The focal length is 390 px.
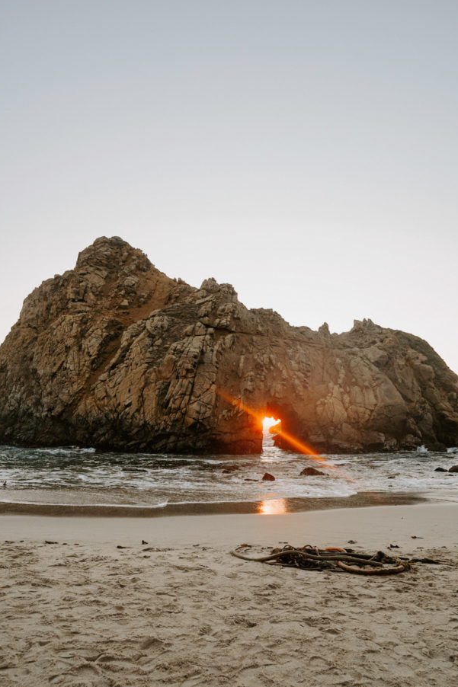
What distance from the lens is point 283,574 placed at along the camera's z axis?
206 inches

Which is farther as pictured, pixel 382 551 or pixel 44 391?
pixel 44 391

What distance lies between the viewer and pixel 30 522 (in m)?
8.68

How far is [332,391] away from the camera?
35.8 meters

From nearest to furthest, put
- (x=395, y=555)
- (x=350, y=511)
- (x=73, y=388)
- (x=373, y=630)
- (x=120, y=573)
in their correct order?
(x=373, y=630), (x=120, y=573), (x=395, y=555), (x=350, y=511), (x=73, y=388)

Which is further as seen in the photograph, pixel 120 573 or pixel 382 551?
pixel 382 551

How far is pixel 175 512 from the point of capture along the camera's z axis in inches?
407

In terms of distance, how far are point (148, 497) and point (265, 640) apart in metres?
9.75

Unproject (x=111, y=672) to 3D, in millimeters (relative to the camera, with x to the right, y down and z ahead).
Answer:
(-922, 2589, 2990)

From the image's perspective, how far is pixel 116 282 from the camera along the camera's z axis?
43.5 meters

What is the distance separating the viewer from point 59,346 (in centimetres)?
3800

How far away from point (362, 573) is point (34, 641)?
3986 millimetres

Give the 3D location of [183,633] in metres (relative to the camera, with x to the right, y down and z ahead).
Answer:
(-0.43, 2.74, 3.61)

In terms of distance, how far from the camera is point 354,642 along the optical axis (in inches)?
136

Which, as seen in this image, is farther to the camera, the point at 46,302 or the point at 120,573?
the point at 46,302

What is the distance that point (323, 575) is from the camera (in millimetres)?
5239

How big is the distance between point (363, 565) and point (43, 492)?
1117 cm

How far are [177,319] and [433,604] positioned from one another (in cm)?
3318

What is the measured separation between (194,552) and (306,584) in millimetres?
2089

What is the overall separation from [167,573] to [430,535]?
17.8 ft

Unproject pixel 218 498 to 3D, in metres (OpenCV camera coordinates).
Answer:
(-0.36, 5.11, 12.72)

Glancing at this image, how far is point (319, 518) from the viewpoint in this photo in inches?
376

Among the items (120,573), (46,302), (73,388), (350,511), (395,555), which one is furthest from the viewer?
(46,302)
